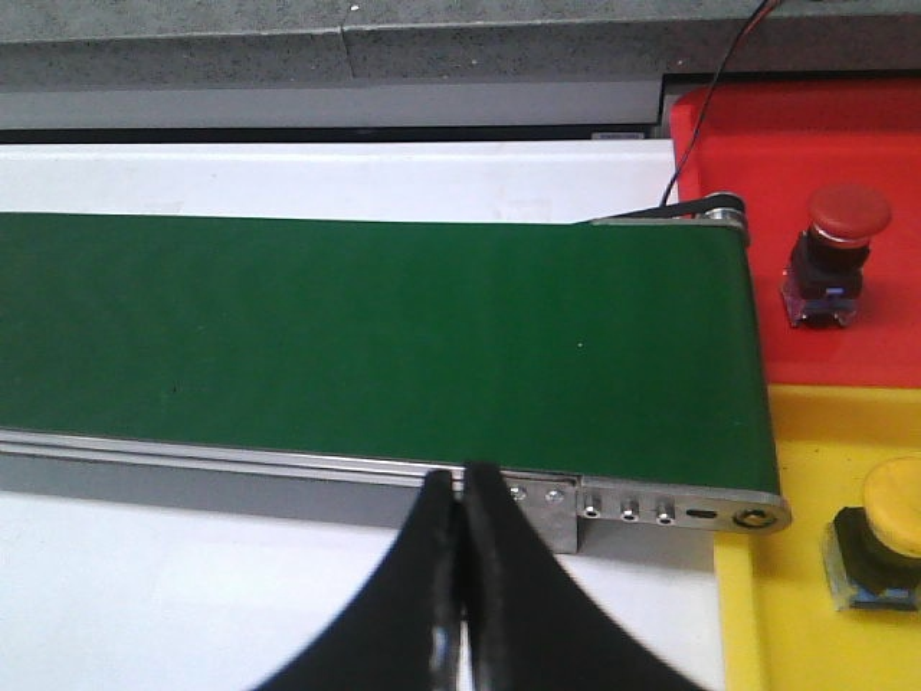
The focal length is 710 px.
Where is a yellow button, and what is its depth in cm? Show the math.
Location: (894, 482)
Opposite edges: (892, 459), (892, 549)
Apparent size = 549 - 459 = 90 px
True size ≈ 3.2 cm
Depth = focal length · true size / apparent size = 710 · 3.2 / 90 = 25.2 cm
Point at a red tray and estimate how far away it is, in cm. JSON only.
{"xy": [779, 140], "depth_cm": 50.3}
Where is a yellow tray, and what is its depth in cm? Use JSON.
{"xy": [787, 641], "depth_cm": 29.9}
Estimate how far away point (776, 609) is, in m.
0.31
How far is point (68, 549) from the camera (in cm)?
36.9
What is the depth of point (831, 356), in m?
0.39
